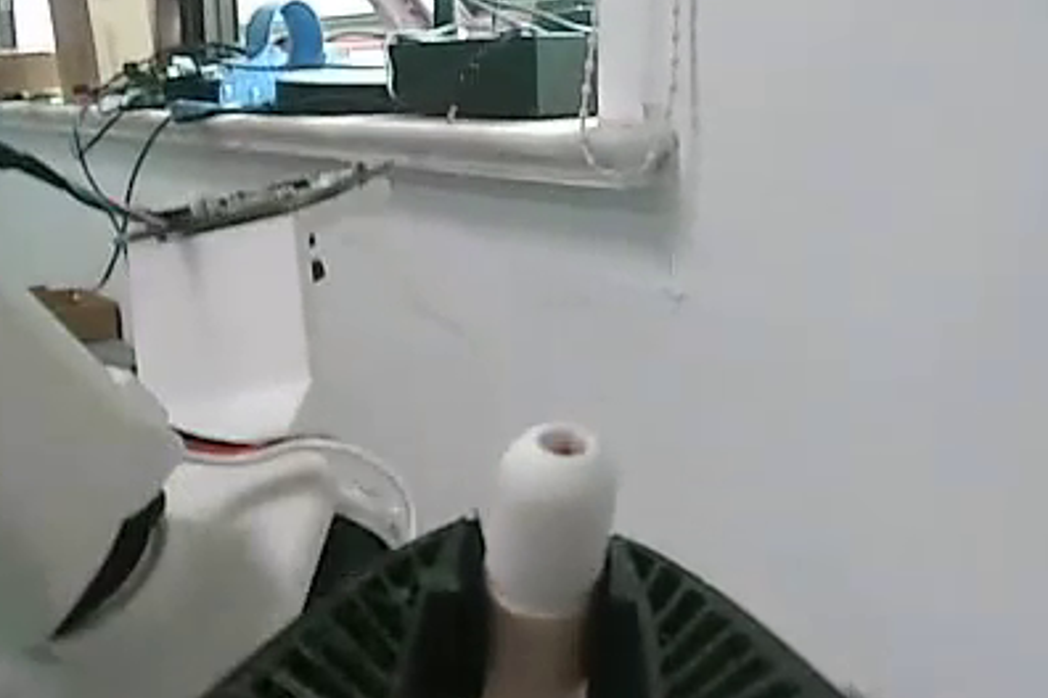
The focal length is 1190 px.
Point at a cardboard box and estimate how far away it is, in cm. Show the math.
Location: (93, 6)
Edges: (50, 21), (153, 8)
Size in the image = sqrt((153 - 50)**2 + (21 - 8)**2) = 104 px
Real size ~ 12.4 cm
Distance from the camera = focal length * real size / size in the image = 1190 * 12.4 / 104 = 141.9 cm
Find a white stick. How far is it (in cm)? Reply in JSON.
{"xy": [549, 490], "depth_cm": 11.5}
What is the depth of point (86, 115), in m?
1.28
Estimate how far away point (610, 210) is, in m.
0.67
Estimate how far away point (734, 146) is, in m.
0.59
